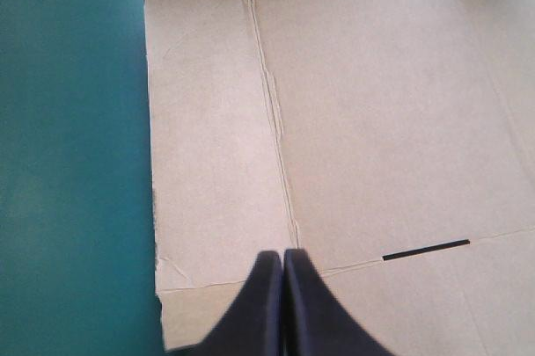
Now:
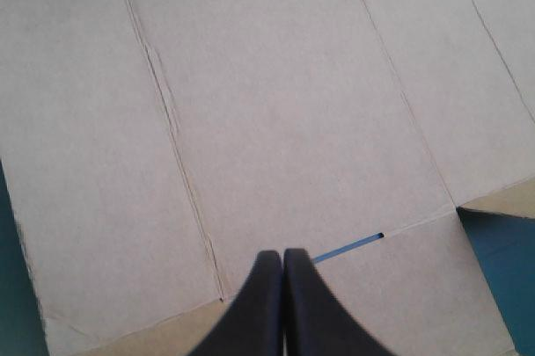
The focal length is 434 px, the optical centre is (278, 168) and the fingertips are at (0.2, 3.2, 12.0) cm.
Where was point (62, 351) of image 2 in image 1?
[164, 283]
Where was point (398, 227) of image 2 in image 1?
[487, 235]
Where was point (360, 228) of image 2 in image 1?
[444, 231]
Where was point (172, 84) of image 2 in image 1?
[281, 100]
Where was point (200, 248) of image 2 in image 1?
[286, 230]
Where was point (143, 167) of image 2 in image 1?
[249, 161]
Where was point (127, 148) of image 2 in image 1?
[239, 145]
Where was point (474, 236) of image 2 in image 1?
out of view
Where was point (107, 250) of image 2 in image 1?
[211, 218]
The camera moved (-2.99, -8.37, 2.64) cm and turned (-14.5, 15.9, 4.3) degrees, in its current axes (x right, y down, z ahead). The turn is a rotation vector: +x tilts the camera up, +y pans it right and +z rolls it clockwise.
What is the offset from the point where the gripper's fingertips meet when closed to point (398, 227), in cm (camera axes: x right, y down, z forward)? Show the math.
Match in image 1: (487, 235)
Lens distortion: small
Corrected for the turn = (487, 235) rotated by (14.5, -15.9, -4.3) degrees = (352, 113)
Shift in y = 113 - 227 = -114 px
Pixels from centre = 113 - 168 = -55 px
Depth = (focal length · move down - pixels from centre · move ahead) / shift = (434 · (-8.37) - (-55) · 2.64) / (-114) = (-3632.58 - (-145.2)) / (-114) = -3487.38 / (-114) = 30.6 cm
Right of the camera = (x - centre x) · depth / focal length = (398 - 278) · 30.6 / 434 = 8.5 cm
Down from the camera = (y - centre y) · depth / focal length = (227 - 168) · 30.6 / 434 = 4.2 cm
From the fingertips = (right, down, depth) - fingertips = (8.5, 4.2, 30.6) - (0.2, 3.2, 12.0) = (8.3, 1.0, 18.6) cm
Between the fingers? no
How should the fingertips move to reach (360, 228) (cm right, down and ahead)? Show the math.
Match in image 1: (444, 231)
Lens distortion: small
Corrected for the turn = (444, 231) rotated by (14.5, -15.9, -4.3) degrees = (316, 112)
Shift in y = 112 - 228 = -116 px
Pixels from centre = 112 - 168 = -56 px
Depth = (focal length · move down - pixels from centre · move ahead) / shift = (434 · (-8.37) - (-56) · 2.64) / (-116) = (-3632.58 - (-147.84)) / (-116) = -3484.74 / (-116) = 30.0 cm
Right of the camera = (x - centre x) · depth / focal length = (360 - 278) · 30.0 / 434 = 5.7 cm
Down from the camera = (y - centre y) · depth / focal length = (228 - 168) · 30.0 / 434 = 4.1 cm
From the fingertips = (right, down, depth) - fingertips = (5.7, 4.1, 30.0) - (0.2, 3.2, 12.0) = (5.5, 0.9, 18.0) cm
Between the fingers? no
